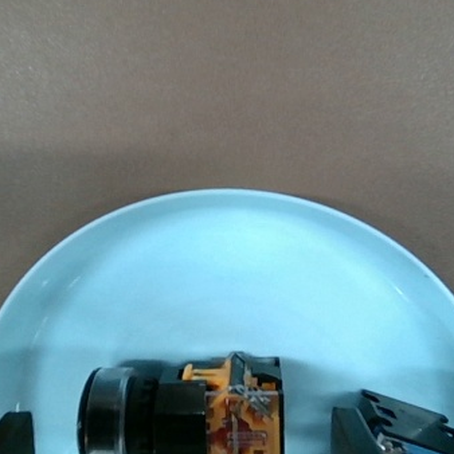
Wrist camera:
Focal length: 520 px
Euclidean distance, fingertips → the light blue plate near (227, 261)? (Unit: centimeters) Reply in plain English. The light blue plate near (227, 261) is located 5.4 cm from the end effector's fingertips.
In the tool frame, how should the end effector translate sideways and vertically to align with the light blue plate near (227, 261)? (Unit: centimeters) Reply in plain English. To center the light blue plate near (227, 261) on the tool axis, the gripper moves 1.4 cm right and 4.8 cm up.
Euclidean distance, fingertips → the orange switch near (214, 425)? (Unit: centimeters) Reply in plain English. The orange switch near (214, 425) is located 0.9 cm from the end effector's fingertips.
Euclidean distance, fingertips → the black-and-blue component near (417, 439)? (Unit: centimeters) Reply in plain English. The black-and-blue component near (417, 439) is located 7.5 cm from the end effector's fingertips.
